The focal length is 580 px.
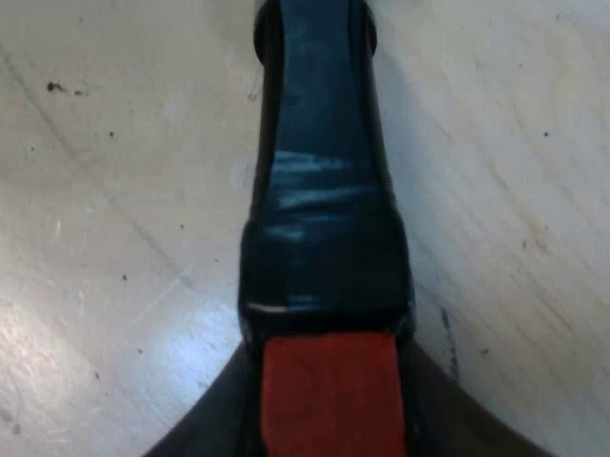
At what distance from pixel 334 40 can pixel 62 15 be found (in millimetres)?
88

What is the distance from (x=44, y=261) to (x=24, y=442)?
0.041m

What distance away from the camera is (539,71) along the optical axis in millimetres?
163

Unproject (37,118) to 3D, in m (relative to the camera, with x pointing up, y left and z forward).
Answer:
(0.030, 0.069, 0.148)

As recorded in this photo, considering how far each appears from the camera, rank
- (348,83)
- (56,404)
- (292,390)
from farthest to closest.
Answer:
(56,404) > (348,83) > (292,390)

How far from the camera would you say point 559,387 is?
144 mm

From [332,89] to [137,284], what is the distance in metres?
0.071

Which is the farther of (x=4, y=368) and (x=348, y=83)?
(x=4, y=368)

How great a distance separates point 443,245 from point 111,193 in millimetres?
84

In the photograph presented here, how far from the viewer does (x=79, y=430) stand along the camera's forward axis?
132mm

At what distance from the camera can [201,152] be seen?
149 mm

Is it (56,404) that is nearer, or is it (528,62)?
(56,404)

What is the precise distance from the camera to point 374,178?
94mm

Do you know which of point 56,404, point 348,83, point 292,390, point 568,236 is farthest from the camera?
point 568,236

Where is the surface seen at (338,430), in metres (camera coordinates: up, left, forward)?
(-0.026, -0.003, 0.079)

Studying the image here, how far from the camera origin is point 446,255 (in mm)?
149

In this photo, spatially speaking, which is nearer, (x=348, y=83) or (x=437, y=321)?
(x=348, y=83)

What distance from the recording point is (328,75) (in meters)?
0.102

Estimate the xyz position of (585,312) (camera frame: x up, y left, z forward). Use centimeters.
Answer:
(-1.9, -6.9, 14.9)

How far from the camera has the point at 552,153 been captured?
158mm

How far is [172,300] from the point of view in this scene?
0.140 meters

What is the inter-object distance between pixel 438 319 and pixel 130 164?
0.087 meters
